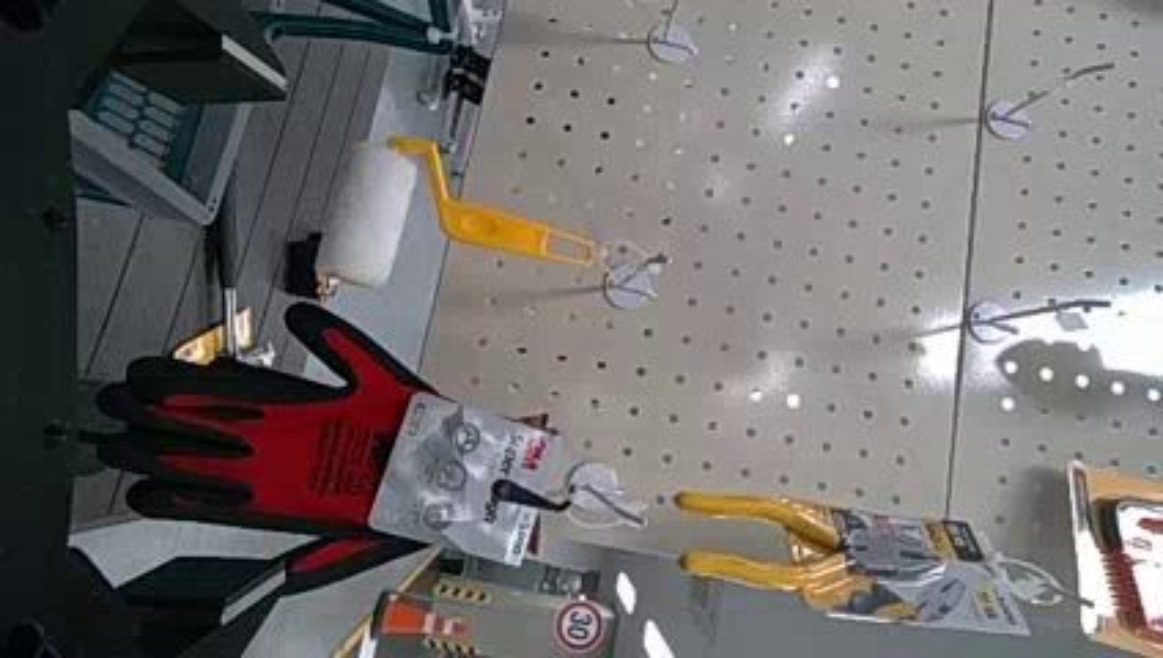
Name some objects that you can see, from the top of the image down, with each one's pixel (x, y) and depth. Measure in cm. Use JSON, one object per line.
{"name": "metal pegboard hook", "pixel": [670, 42], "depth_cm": 47.1}
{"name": "metal pegboard hook", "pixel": [1002, 119], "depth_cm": 48.2}
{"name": "white paint roller", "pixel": [377, 182], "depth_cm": 33.8}
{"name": "metal pegboard hook", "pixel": [629, 283], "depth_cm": 43.7}
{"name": "metal pegboard hook", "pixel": [988, 322], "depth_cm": 45.3}
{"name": "red and black glove", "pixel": [223, 442], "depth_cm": 30.1}
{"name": "yellow-handled pliers", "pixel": [837, 568], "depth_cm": 32.7}
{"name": "metal pegboard hook", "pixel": [1029, 582], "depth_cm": 35.2}

